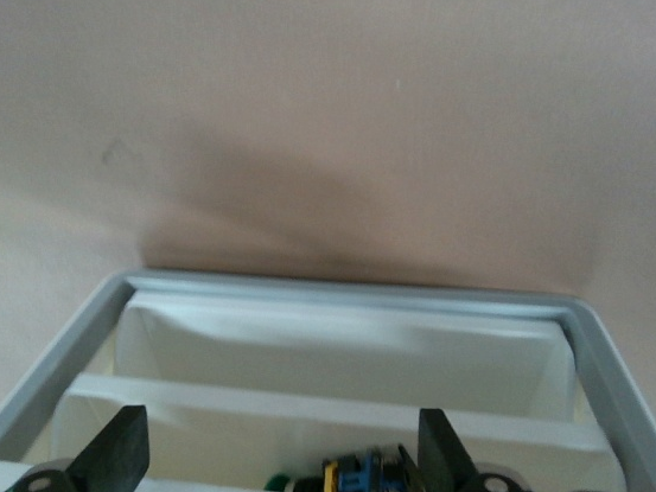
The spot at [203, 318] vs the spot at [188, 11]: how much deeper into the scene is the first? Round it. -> 0.07 m
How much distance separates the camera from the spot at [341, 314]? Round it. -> 0.27 m
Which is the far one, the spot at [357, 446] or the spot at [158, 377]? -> the spot at [158, 377]
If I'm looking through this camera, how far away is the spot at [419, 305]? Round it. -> 0.26 m
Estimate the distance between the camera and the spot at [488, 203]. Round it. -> 0.24 m
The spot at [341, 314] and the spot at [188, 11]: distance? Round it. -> 0.17 m
